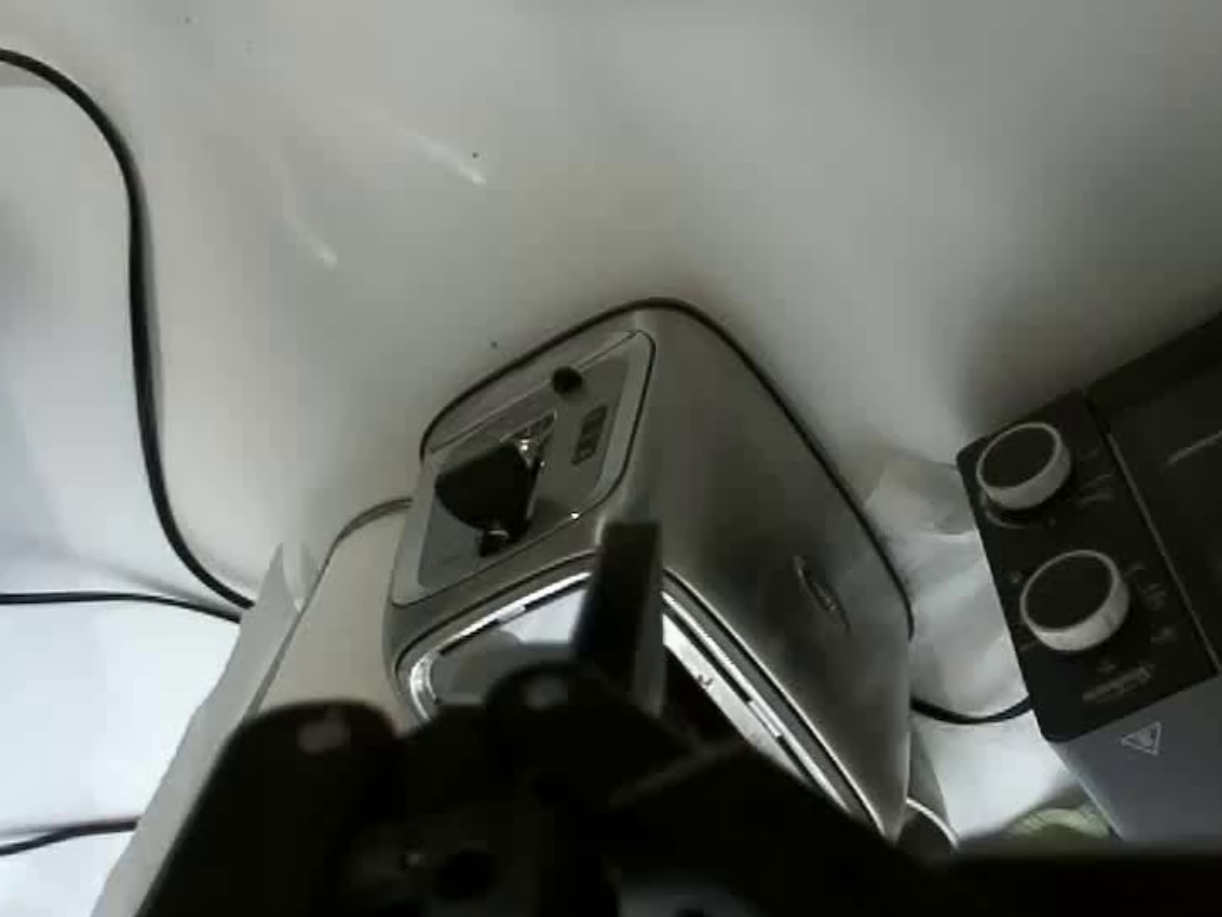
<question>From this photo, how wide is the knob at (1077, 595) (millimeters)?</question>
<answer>44 mm</answer>
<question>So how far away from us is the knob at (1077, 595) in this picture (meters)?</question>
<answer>0.507 m</answer>
